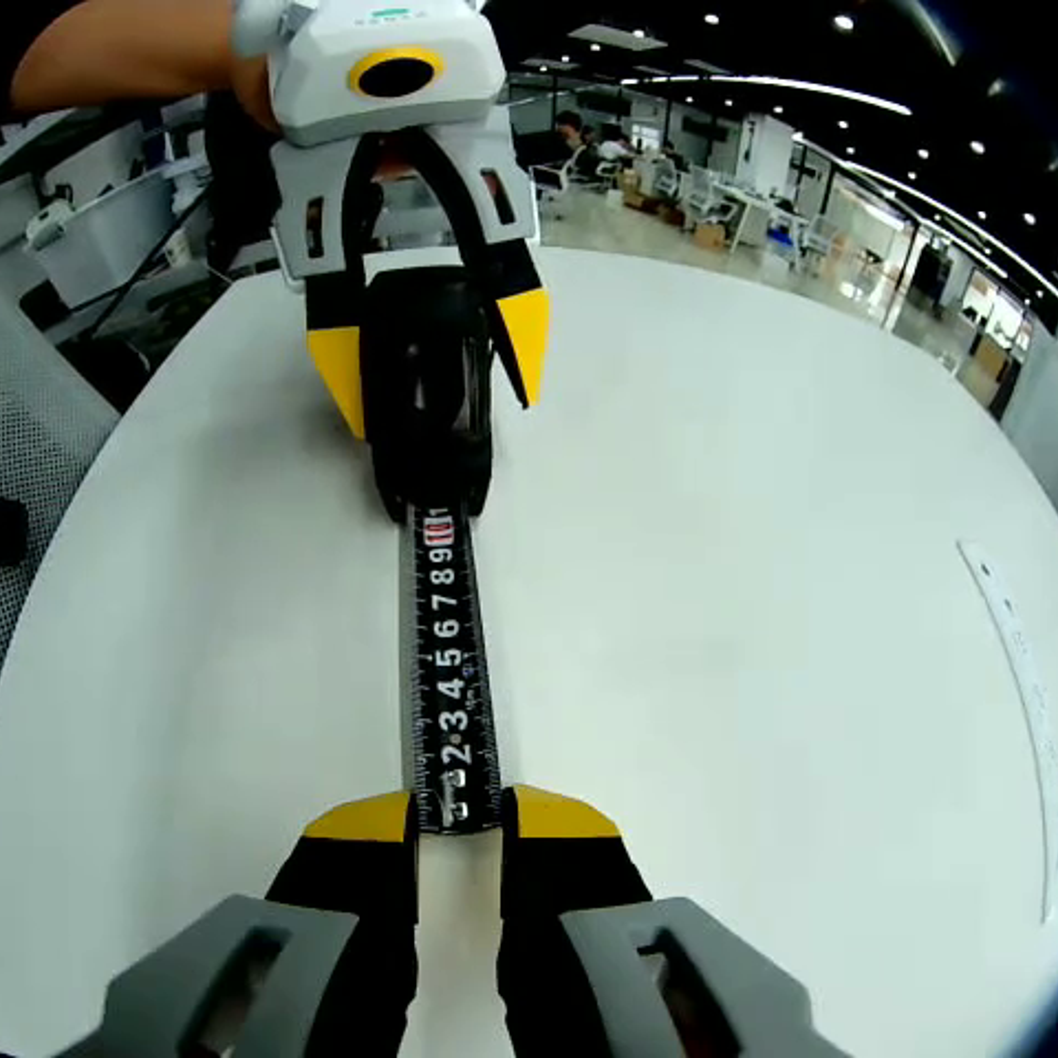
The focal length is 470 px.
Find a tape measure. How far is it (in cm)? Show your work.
Position in the image: (452, 726)
Edge pixels: (411, 673), (486, 664)
Span in pixels = √((486 - 411)² + (673 - 664)²) = 76 px
Physical span ≈ 2.2 cm
Distance = focal length · physical span / span in pixels = 470 · 2.2 / 76 = 13.6 cm
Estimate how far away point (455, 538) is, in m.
0.168
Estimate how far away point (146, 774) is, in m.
0.125
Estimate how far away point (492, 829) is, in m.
0.109
